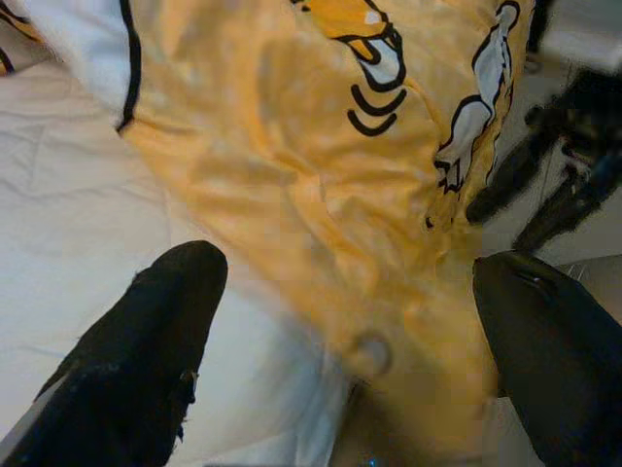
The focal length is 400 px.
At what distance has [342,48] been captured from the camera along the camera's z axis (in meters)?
0.275

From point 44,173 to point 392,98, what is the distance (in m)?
0.272

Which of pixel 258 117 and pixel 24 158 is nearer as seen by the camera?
pixel 258 117

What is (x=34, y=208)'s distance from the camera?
0.287 meters

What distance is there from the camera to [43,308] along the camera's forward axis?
0.251m

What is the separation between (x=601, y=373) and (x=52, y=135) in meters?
0.382

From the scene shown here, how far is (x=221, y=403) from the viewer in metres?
0.238

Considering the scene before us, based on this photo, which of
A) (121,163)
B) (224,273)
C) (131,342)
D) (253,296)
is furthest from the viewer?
(121,163)

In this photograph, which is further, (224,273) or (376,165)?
(376,165)

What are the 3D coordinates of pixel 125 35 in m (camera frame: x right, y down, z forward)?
(-0.111, -0.117, 0.232)

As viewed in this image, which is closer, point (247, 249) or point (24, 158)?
point (247, 249)

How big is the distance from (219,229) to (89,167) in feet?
0.410

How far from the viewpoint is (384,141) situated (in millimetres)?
303

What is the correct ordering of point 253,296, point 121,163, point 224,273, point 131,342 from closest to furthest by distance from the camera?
point 131,342 < point 224,273 < point 253,296 < point 121,163

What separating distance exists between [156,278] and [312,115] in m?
0.226

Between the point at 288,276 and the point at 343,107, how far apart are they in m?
0.127

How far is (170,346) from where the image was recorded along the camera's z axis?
2.71 inches

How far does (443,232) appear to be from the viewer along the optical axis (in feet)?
1.311

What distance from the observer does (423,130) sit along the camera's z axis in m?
0.315

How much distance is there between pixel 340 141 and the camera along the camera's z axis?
0.293m

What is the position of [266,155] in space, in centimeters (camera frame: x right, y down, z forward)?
(-3.3, -5.5, 27.8)

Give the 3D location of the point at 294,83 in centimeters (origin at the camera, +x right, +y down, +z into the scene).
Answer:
(-1.3, -10.3, 27.0)

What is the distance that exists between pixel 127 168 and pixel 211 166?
0.085m
